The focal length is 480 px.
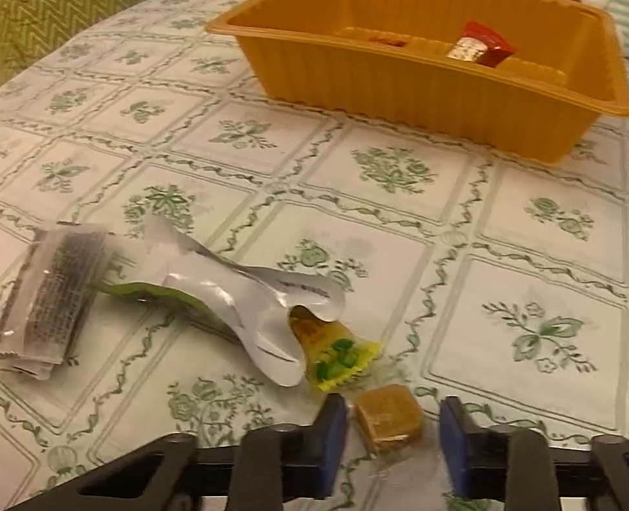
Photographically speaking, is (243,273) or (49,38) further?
(49,38)

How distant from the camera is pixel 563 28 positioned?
35.4cm

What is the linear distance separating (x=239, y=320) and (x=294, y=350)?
25mm

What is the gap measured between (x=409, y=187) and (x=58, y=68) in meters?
0.411

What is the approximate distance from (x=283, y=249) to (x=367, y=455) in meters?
0.110

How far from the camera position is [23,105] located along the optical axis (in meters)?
0.387

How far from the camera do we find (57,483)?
15.2 cm

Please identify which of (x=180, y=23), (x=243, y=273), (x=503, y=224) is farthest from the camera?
(x=180, y=23)

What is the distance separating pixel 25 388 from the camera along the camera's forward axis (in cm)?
18.2

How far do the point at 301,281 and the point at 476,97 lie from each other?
0.516ft

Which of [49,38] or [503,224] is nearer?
[503,224]

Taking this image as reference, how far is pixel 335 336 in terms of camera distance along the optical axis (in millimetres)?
175

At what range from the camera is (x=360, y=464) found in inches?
6.09

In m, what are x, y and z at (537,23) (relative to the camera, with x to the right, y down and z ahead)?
(0.188, -0.212, 0.363)

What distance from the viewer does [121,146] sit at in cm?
31.5

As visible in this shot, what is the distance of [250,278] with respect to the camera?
19.0 centimetres

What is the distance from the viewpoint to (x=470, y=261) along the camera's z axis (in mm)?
221

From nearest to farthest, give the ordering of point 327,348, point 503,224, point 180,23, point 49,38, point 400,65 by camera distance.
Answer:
point 327,348 < point 503,224 < point 400,65 < point 180,23 < point 49,38

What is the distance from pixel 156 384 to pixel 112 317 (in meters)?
0.045

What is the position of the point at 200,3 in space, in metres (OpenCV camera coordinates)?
(-0.157, -0.322, 0.554)

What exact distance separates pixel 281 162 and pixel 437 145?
3.85 inches

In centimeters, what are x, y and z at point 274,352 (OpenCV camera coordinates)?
(-1.4, 3.4, 16.9)

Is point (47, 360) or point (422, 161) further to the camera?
point (422, 161)
